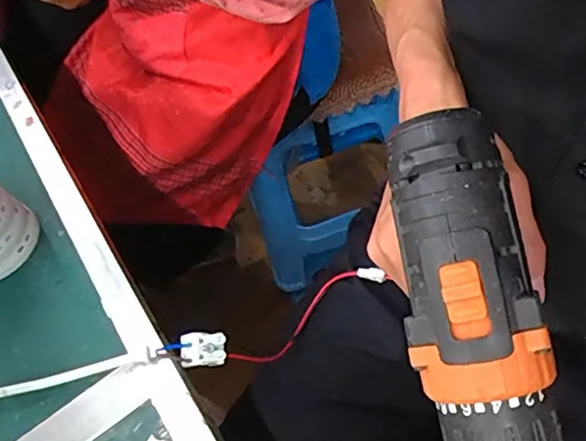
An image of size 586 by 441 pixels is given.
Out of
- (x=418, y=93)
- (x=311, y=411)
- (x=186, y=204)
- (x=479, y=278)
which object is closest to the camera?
(x=479, y=278)

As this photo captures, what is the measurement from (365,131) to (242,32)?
0.908 feet

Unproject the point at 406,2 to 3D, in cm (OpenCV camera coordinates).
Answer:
(8.6, -16.5, 39.6)

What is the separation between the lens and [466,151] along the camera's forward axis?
0.686 ft

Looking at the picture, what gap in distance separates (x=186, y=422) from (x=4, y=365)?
0.140 metres

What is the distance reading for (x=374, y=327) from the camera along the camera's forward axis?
0.443m

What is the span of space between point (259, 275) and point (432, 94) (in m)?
0.910

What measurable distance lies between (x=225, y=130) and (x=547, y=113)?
1.496 ft

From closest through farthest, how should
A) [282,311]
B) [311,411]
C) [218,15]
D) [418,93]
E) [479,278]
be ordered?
[479,278]
[418,93]
[311,411]
[218,15]
[282,311]

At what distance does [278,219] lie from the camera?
0.973m

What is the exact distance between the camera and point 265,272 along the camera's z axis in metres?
1.186

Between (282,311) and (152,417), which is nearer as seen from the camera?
(152,417)

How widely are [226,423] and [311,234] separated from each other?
56.0 centimetres

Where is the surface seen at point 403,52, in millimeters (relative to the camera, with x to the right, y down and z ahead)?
(72, -109, 344)

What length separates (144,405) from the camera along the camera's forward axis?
0.349m

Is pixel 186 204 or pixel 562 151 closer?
pixel 562 151

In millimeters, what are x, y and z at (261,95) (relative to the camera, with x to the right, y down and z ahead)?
(-38, -155, 674)

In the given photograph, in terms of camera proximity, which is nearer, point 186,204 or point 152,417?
point 152,417

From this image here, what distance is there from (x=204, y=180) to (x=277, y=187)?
163 mm

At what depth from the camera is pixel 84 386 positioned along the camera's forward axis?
36.1cm

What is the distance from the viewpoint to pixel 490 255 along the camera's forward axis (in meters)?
0.200

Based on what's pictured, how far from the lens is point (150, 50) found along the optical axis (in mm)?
669

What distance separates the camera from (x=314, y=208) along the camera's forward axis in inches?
51.49
